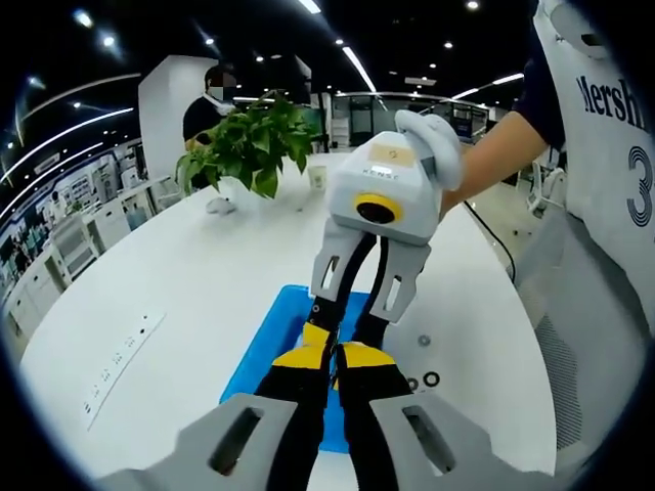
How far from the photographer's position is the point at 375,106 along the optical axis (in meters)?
5.04

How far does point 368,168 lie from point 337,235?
7.3 centimetres

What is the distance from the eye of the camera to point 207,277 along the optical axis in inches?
14.02

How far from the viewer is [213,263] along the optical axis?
396 millimetres

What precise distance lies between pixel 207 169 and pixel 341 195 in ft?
1.68

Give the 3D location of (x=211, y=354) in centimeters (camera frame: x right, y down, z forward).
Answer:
(-15.2, 13.7, 21.9)

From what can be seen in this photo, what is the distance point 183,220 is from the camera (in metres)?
0.63

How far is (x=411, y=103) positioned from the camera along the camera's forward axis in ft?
15.51

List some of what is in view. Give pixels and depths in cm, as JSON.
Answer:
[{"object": "potted plant", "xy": [251, 148], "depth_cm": 43.9}]

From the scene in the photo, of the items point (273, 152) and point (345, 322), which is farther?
point (273, 152)

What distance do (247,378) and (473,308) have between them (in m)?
0.30

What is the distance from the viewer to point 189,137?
101.8 cm

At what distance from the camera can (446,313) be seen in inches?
10.16

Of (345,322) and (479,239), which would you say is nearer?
(345,322)

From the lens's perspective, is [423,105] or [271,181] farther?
[423,105]

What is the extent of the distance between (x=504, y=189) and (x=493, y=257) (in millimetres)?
4550

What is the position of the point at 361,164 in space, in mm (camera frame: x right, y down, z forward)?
(16, -44, 108)

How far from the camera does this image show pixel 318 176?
2.350 feet
